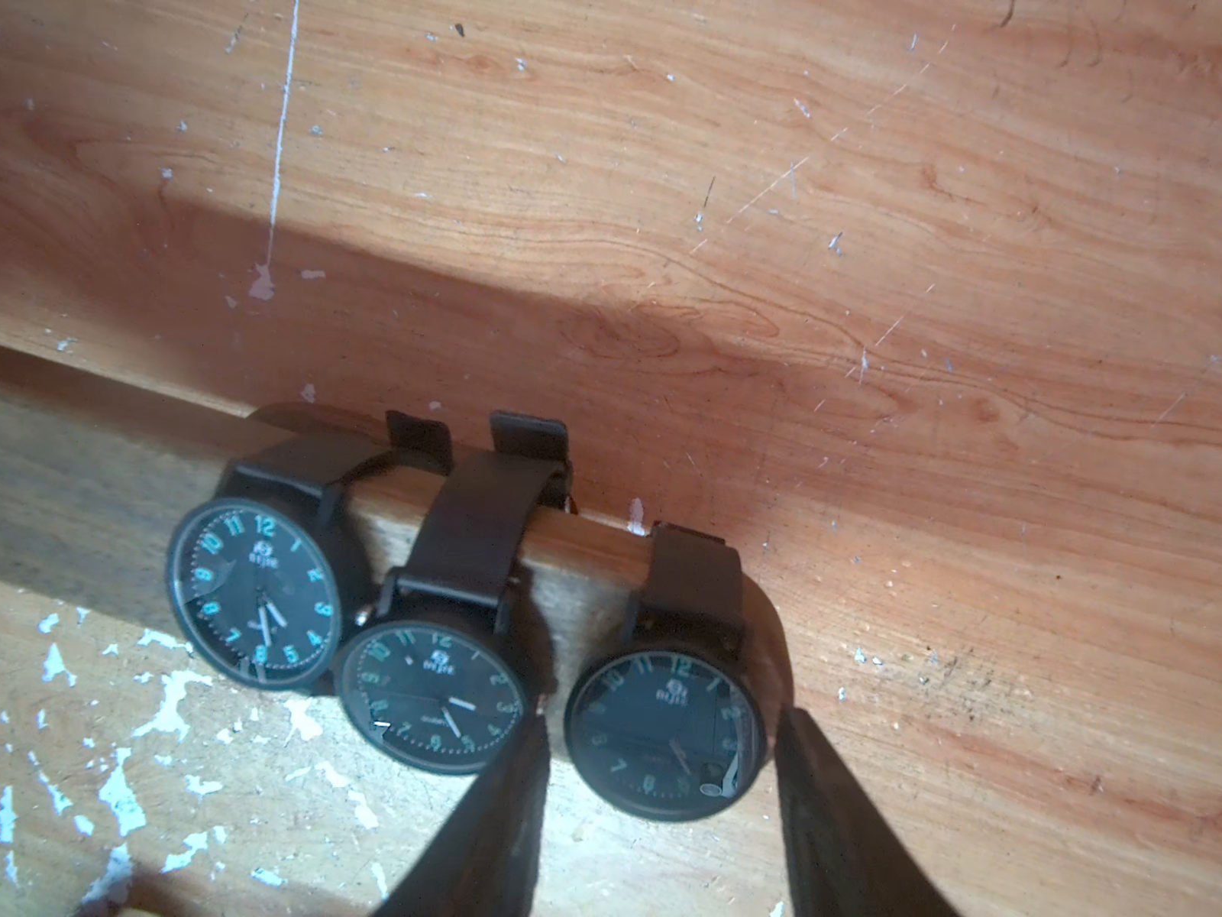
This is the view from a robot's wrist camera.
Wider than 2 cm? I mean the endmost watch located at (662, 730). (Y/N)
Y
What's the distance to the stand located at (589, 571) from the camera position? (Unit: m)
0.11 m or so.
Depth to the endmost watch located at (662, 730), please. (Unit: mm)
The camera is 100 mm from the endmost watch located at (662, 730).
